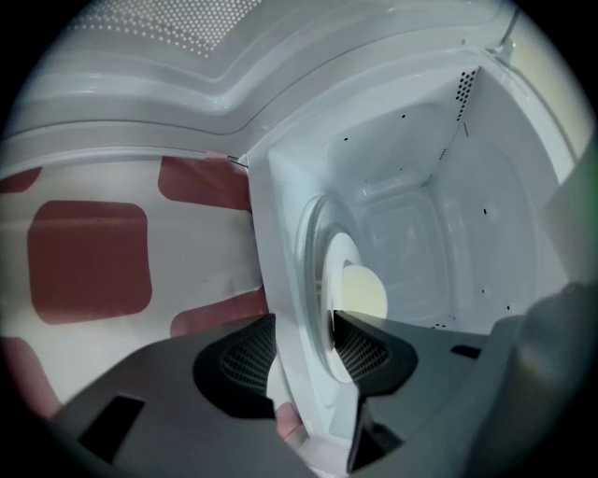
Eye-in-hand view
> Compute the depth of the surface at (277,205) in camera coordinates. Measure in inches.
approximately 3.9 inches
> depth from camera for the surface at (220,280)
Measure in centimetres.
approximately 9.8 centimetres
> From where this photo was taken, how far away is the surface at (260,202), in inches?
approximately 4.1 inches
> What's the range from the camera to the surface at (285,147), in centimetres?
approximately 10.7 centimetres
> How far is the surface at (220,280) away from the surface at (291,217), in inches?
approximately 2.9 inches
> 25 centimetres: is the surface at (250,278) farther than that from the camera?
no
